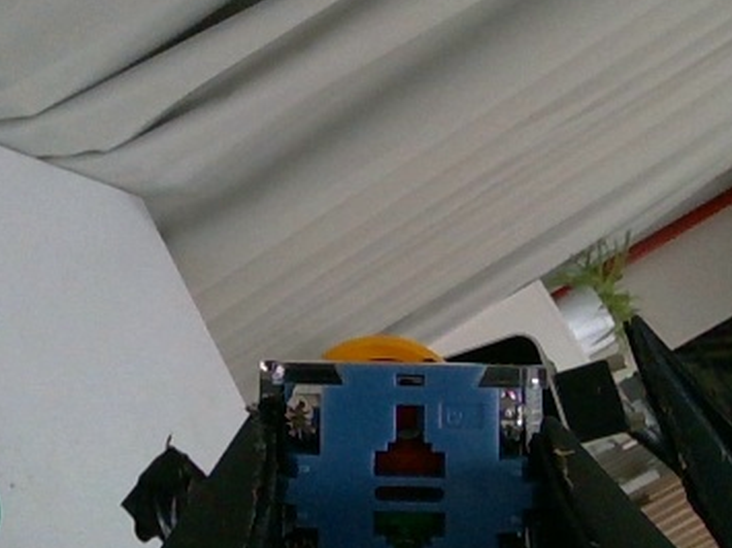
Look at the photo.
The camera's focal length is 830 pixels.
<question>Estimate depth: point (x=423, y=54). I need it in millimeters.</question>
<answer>913 mm</answer>
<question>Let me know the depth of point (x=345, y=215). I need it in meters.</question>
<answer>1.126 m</answer>
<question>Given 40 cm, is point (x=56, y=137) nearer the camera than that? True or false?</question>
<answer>false</answer>
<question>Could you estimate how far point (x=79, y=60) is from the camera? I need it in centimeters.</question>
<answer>62.8 cm</answer>
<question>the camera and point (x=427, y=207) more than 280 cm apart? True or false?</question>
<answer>false</answer>
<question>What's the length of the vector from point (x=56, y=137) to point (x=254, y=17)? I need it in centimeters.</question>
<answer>21.4 cm</answer>
